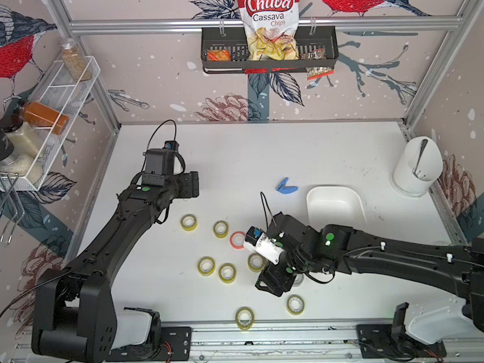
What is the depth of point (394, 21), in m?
0.93
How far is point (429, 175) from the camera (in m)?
1.01
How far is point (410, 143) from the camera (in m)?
0.93
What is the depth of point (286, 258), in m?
0.66
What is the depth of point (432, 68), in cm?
107.6
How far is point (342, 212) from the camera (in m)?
0.98
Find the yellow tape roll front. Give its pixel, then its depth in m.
(295, 302), 0.801 m
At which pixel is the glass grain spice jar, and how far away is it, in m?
(76, 65), 0.866 m
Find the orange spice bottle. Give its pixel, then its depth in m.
(37, 115), 0.724 m
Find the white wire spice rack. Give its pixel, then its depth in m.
(54, 110), 0.746 m
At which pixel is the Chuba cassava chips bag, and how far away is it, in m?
(268, 4), 0.817 m
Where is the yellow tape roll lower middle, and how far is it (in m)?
(227, 272), 0.853 m
